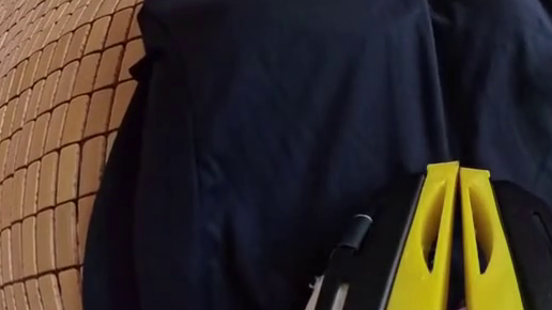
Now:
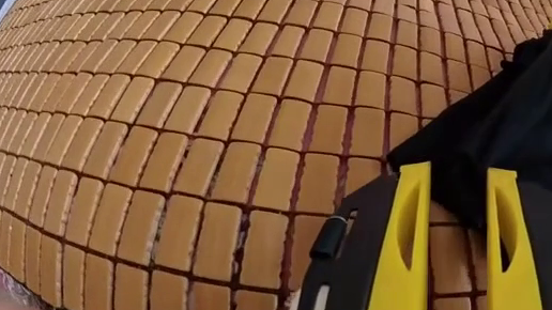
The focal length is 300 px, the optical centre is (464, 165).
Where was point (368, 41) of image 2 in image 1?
hidden
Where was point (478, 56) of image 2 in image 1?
out of view
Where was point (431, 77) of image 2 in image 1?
hidden
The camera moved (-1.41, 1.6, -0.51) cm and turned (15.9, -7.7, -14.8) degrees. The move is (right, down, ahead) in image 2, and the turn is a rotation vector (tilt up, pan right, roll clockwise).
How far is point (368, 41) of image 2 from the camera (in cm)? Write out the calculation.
Same point in image 1: hidden, so can't triangulate
Depth ≈ 28.3 cm
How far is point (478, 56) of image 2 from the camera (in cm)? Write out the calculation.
Same point in image 1: out of view, so can't triangulate
Depth ≈ 34.3 cm
